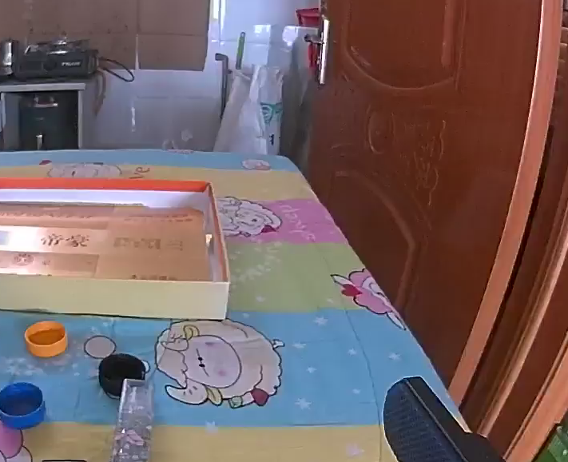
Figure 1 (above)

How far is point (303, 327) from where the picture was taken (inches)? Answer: 15.1 inches.
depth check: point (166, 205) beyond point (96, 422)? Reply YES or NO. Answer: YES
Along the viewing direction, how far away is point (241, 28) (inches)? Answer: That's 89.5 inches.
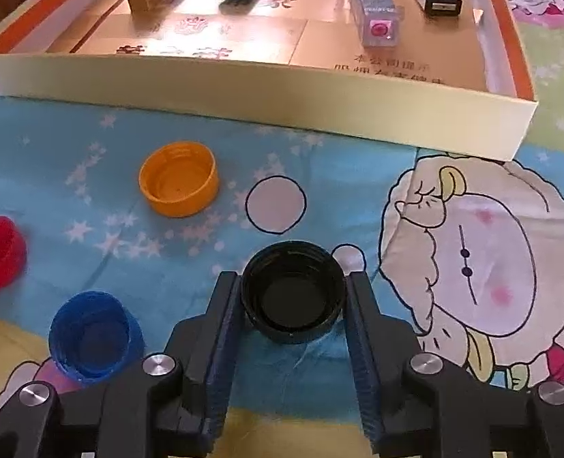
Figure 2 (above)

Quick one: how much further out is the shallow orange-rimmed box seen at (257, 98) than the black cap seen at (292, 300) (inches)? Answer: by 1.6 inches
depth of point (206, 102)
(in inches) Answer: The camera is 7.0 inches from point (206, 102).
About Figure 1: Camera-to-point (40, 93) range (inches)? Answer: Maybe 69.4 inches.
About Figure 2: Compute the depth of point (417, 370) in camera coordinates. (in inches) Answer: I'd estimate 3.1 inches.
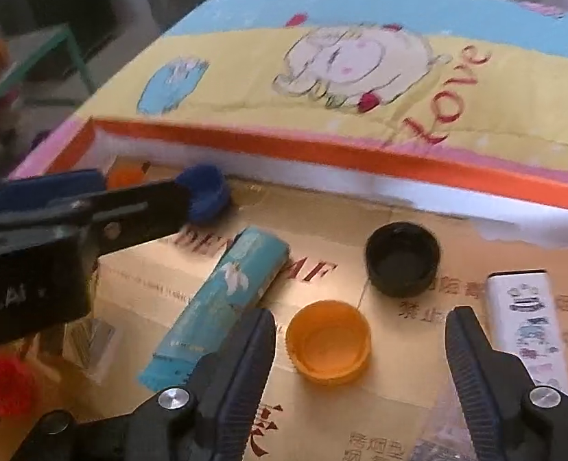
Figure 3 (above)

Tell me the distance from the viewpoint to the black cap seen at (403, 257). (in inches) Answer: Roughly 6.4 inches from the viewpoint.
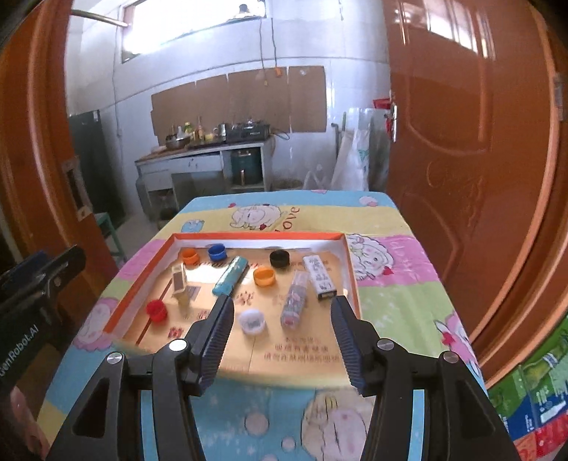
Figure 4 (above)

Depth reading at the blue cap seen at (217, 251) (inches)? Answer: It's about 14.5 inches away.
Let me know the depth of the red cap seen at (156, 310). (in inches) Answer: Depth: 9.9 inches.
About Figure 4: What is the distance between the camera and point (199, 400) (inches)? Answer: 6.5 inches from the camera.
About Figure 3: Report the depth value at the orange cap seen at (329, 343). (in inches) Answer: About 5.9 inches.
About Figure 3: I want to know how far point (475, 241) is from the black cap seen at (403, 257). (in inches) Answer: Roughly 1.4 inches.
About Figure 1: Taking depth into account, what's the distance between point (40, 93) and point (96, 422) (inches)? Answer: It comes to 73.3 inches.
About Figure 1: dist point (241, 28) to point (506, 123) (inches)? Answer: It comes to 75.9 inches.
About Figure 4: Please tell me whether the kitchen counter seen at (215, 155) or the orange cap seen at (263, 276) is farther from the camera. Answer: The kitchen counter is deeper.
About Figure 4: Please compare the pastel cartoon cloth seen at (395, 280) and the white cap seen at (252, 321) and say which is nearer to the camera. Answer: The white cap is closest.
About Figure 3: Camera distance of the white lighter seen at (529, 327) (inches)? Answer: Close to 5.0 inches.
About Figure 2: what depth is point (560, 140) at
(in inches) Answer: The camera is 6.4 inches from point (560, 140).
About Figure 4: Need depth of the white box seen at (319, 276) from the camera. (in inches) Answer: The depth is 11.6 inches.
